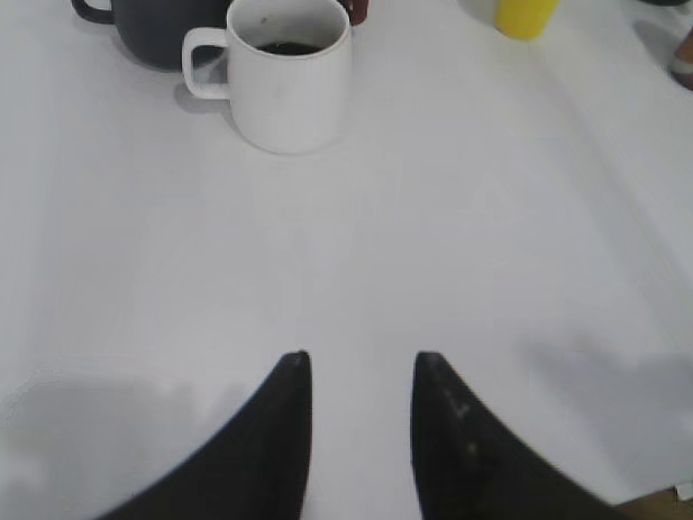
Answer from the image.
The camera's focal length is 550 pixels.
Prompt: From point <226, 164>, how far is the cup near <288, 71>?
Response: Roughly 0.088 m in a straight line.

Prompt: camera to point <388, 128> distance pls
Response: About 0.435 m.

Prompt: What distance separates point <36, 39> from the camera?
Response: The camera is 0.456 m from point <36, 39>.

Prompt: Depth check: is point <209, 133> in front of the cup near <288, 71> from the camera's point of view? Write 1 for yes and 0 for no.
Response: 0

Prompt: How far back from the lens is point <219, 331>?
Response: Estimated at 0.333 m.

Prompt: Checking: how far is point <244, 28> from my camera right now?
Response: That's 0.380 m.

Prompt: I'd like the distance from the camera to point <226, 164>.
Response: It's roughly 0.402 m from the lens.

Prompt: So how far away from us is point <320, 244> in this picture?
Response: The depth is 0.372 m.

